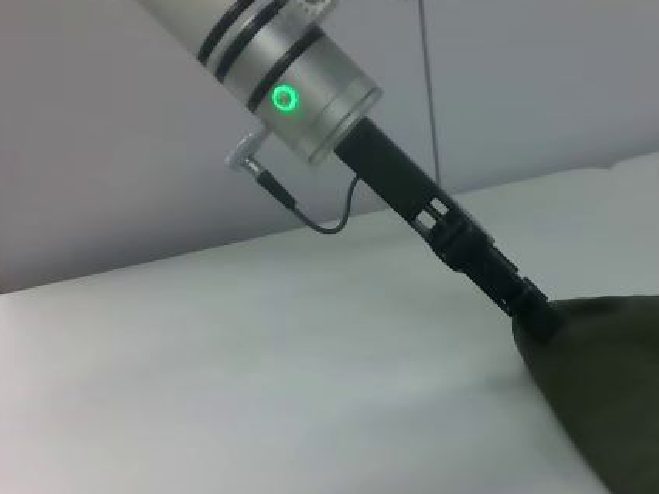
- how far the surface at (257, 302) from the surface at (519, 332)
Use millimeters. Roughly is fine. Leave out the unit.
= 222
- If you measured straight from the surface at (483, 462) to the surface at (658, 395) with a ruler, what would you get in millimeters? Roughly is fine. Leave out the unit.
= 104
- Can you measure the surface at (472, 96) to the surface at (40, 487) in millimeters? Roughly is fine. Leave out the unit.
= 526
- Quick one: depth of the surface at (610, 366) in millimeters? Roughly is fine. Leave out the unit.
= 519
